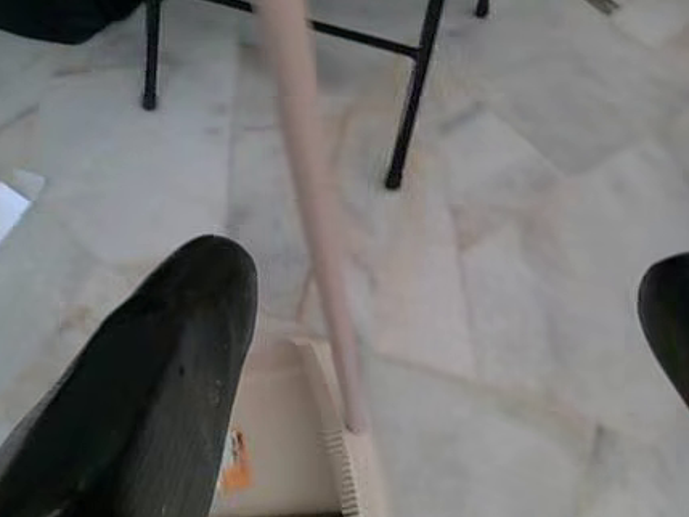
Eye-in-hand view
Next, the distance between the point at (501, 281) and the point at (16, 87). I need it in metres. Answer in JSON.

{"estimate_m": 0.820}

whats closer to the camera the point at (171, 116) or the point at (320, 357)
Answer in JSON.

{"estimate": "point at (320, 357)"}

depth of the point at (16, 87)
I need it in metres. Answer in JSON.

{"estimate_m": 1.058}

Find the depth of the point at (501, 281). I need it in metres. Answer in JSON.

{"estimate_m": 0.859}

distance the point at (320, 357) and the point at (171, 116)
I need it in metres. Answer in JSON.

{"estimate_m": 0.511}

